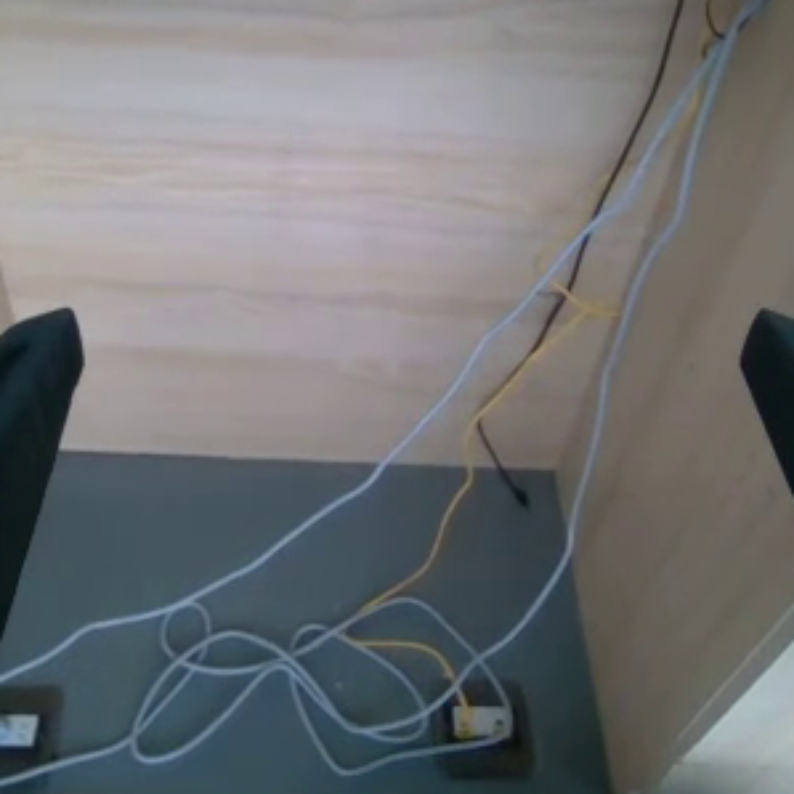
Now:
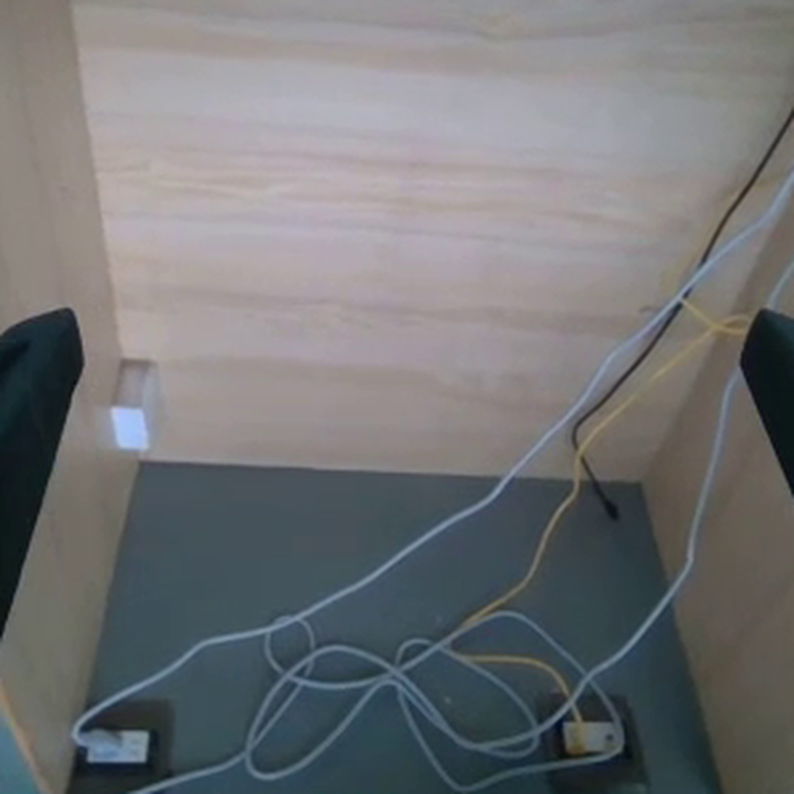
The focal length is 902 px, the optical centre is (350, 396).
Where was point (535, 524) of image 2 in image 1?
[434, 511]
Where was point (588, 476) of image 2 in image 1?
[493, 464]
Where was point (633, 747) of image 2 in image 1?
[522, 731]
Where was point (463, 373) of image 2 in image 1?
[361, 359]
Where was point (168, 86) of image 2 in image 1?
[30, 72]
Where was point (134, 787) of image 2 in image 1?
[18, 770]
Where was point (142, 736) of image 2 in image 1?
[30, 720]
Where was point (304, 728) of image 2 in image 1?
[192, 711]
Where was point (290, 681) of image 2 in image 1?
[182, 666]
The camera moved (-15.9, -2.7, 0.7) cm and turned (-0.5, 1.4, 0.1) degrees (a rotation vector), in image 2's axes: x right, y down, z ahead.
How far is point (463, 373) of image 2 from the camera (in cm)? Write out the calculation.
In image 1: (361, 359)
Lens distortion: small
With the camera's turn undone = (361, 359) rotated by (0.5, -1.4, -0.1) degrees = (339, 351)
Disparity in x = 339 − 463 = -124 px
Pixels from centre = 339 − 350 = -11 px
Depth = (focal length × move right − pixels from centre × move ahead) ÷ disparity = (902 × (-15.9) − (-11) × 0.7) ÷ (-124) = (-14341.8 − (-7.7)) ÷ (-124) = -14334.1 ÷ (-124) = 115.6 cm
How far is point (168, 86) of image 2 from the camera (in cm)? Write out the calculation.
In image 1: (30, 72)
Lens distortion: small
With the camera's turn undone = (30, 72) rotated by (0.5, -1.4, -0.1) degrees = (3, 61)
Disparity in x = 3 − 168 = -165 px
Pixels from centre = 3 − 350 = -347 px
Depth = (focal length × move right − pixels from centre × move ahead) ÷ disparity = (902 × (-15.9) − (-347) × 0.7) ÷ (-165) = (-14341.8 − (-242.9)) ÷ (-165) = -14098.9 ÷ (-165) = 85.4 cm
